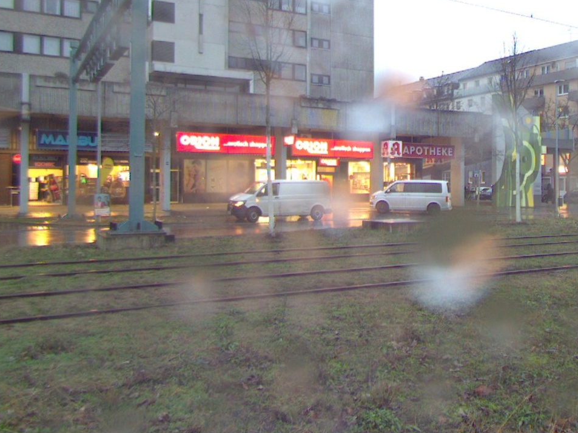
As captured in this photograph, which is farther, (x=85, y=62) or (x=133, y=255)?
(x=85, y=62)

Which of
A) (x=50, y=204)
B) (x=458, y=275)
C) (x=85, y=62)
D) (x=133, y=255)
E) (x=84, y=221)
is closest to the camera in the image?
(x=458, y=275)

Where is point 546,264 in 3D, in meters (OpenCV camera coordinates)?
(4.19, 0.77, 9.39)

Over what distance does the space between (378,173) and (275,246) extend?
2926cm

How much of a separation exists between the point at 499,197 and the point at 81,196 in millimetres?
29131

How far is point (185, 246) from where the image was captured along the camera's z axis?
41.7ft

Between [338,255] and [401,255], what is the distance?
1167 millimetres

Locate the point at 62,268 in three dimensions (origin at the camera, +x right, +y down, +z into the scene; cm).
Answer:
(-333, 73, 942)

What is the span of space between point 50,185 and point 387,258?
106 ft

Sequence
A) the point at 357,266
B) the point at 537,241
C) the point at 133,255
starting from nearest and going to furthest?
the point at 357,266 → the point at 133,255 → the point at 537,241

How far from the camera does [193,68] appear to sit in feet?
131

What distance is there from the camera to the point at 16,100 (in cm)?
3021

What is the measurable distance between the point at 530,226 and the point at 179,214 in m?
17.6

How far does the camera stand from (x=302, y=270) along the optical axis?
9.02m

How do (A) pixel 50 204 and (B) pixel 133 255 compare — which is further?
(A) pixel 50 204

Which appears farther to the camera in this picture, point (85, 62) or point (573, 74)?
point (573, 74)

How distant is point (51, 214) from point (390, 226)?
17.6m

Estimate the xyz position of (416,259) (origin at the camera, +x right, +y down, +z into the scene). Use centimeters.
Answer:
(223, 72, 1026)

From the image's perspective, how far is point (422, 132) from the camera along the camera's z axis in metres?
47.3

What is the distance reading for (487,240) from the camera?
13.3 m

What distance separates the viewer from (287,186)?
29613 mm

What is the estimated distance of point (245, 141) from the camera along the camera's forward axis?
36631 mm

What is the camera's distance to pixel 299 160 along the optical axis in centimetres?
5203
